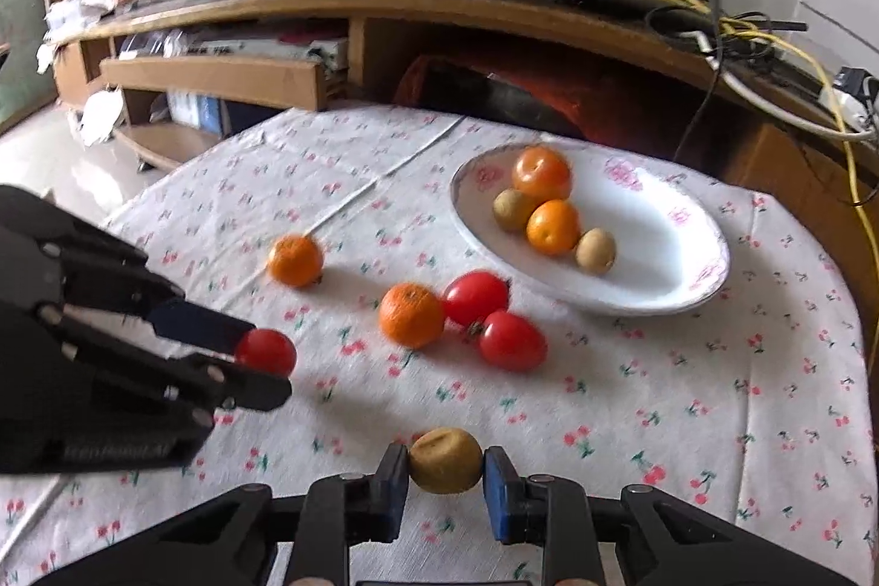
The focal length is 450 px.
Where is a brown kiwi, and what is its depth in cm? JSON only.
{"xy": [445, 461], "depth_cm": 13.5}
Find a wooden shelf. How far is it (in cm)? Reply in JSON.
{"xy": [500, 9], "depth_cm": 29.7}
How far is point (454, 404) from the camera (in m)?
0.208
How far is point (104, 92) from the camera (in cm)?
72.3
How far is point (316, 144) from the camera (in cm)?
36.5
